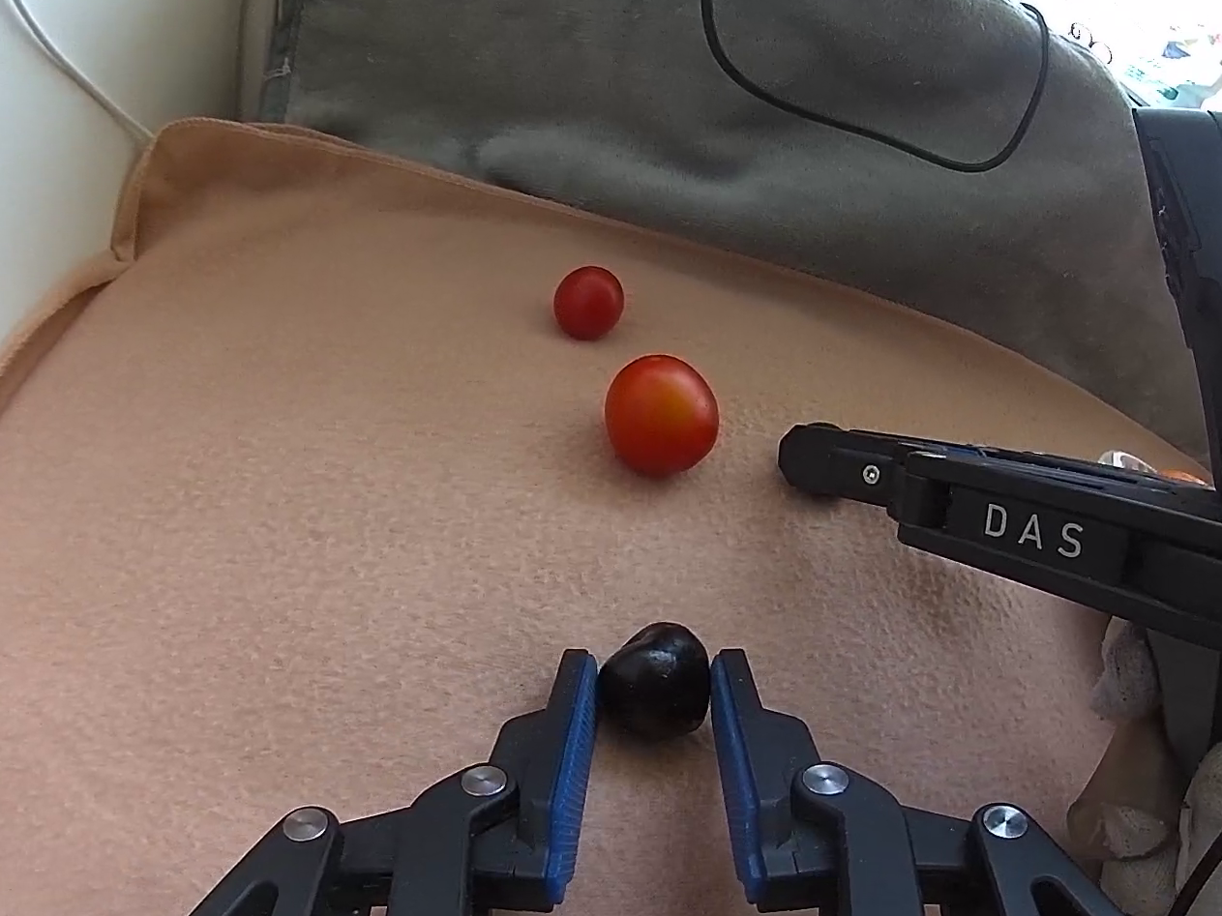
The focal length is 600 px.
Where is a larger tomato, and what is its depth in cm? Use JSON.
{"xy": [660, 414], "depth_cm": 15.5}
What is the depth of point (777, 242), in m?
0.24
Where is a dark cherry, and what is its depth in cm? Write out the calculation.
Position in the image: (655, 677)
Opposite edges: (654, 623), (654, 740)
Span in pixels = 740 − 623 = 117 px
Physical span ≈ 2.4 cm
Distance from the camera = focal length × physical span / span in pixels = 600 × 2.4 / 117 = 12.3 cm
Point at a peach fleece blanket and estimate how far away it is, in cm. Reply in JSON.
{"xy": [277, 550], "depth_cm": 11.7}
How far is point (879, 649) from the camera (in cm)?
15.4
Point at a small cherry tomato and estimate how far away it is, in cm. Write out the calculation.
Position in the image: (589, 303)
Opposite edges: (552, 303), (624, 303)
Span in pixels = 624 − 552 = 72 px
Physical span ≈ 2.4 cm
Distance from the camera = focal length × physical span / span in pixels = 600 × 2.4 / 72 = 20.0 cm
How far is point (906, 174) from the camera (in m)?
0.21
